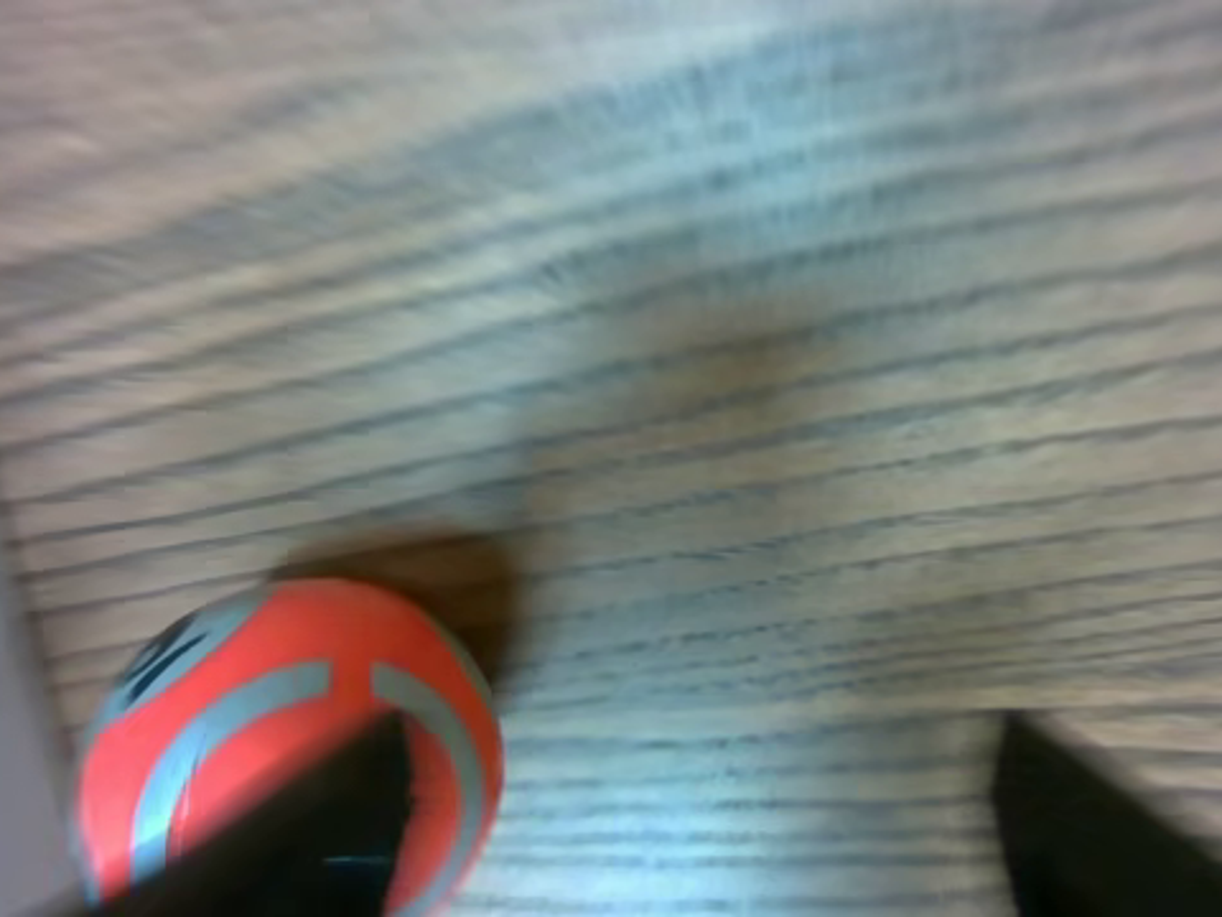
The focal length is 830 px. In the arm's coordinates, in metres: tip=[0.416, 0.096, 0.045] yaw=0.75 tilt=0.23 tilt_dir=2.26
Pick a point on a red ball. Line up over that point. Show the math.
Red ball: at (273, 671)
Spot straight below the gripper: (683, 578)
Error right in the image ~ -0.053 m
Error up in the image ~ 0.004 m
Image right, in the arm's axes = (cos(yaw), sin(yaw)) = (cos(0.75), sin(0.75)) = (0.732, 0.682)
Image up, in the arm's axes = (-sin(yaw), cos(yaw)) = (-0.682, 0.732)
Move = error right * image right + error up * image up = -0.053 * (0.732, 0.682) + 0.004 * (-0.682, 0.732) = (-0.042, -0.033) m
New position = tip + move = (0.416, 0.096) + (-0.042, -0.033) = (0.374, 0.063) m
Distance to move = sqrt((-0.042)**2 + (-0.033)**2) = 0.053 m
Lined up before the move (within 0.02 m)? 0.053 >= 0.02, so no
